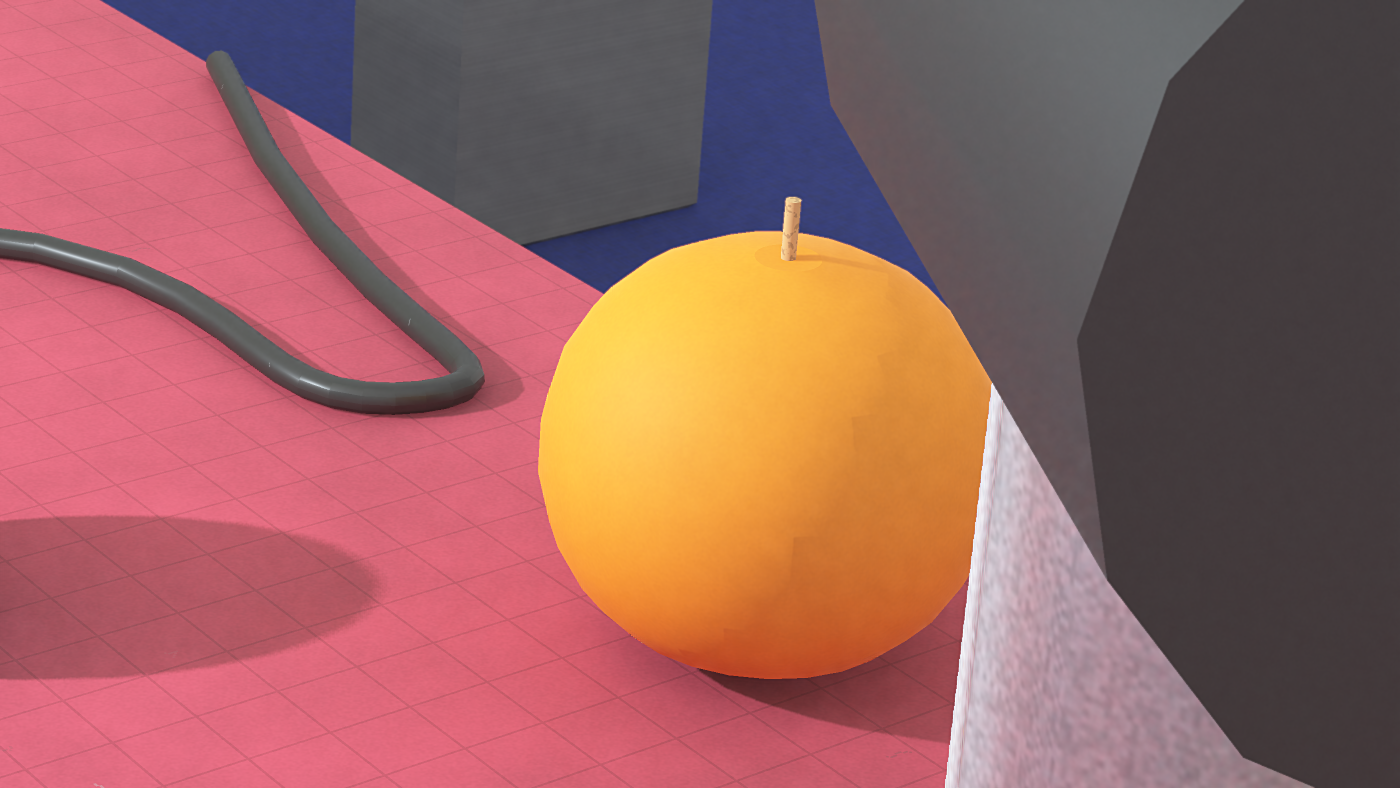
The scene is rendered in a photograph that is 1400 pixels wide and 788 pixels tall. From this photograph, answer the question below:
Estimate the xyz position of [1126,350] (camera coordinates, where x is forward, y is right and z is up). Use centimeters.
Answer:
(29.9, 3.5, 0.4)

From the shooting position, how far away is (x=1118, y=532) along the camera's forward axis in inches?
12.07

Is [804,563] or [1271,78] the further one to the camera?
[804,563]

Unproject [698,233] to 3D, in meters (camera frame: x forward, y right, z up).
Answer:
(2.508, -0.001, 0.110)

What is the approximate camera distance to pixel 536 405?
705 mm

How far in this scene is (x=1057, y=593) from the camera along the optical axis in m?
0.357

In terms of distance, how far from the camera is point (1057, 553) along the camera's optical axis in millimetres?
356

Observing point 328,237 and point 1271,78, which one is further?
point 328,237

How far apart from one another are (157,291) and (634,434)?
181 millimetres

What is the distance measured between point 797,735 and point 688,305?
0.240ft

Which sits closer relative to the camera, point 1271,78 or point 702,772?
point 1271,78

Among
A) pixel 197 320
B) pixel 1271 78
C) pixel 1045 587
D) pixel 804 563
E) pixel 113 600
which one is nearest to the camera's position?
pixel 1271 78

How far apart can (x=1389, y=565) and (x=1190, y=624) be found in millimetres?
18

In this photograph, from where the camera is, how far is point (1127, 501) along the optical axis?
1.002 feet

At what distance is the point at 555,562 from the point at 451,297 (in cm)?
11.5

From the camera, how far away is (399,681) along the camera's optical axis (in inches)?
23.86

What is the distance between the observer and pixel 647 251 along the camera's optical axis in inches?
97.38

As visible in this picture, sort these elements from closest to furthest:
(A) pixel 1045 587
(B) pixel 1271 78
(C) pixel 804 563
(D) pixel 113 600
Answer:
(B) pixel 1271 78 → (A) pixel 1045 587 → (C) pixel 804 563 → (D) pixel 113 600

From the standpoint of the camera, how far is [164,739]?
0.584 metres

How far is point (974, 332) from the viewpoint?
0.346 meters

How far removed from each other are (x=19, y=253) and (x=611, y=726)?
210 mm

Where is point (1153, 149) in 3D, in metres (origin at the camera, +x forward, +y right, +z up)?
(0.292, 0.036, 0.019)
